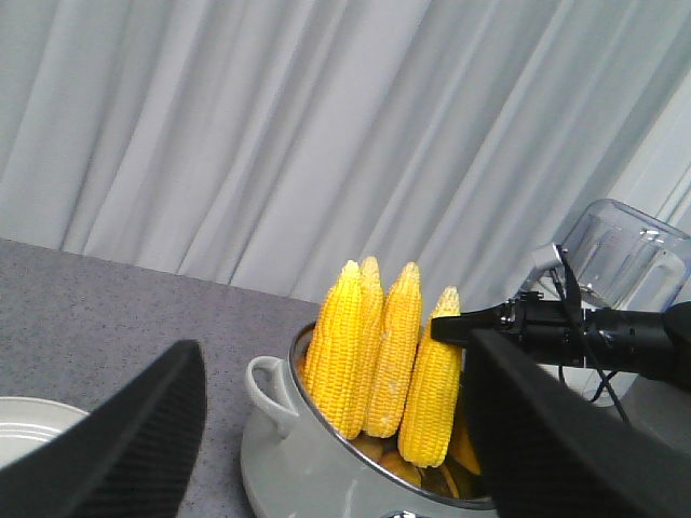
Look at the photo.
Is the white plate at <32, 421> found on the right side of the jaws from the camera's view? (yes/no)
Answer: No.
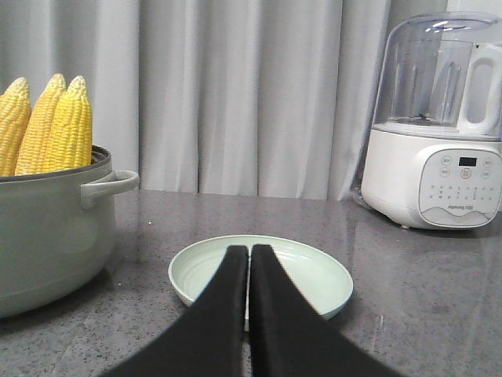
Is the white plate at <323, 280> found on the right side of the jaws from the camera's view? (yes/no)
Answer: Yes.
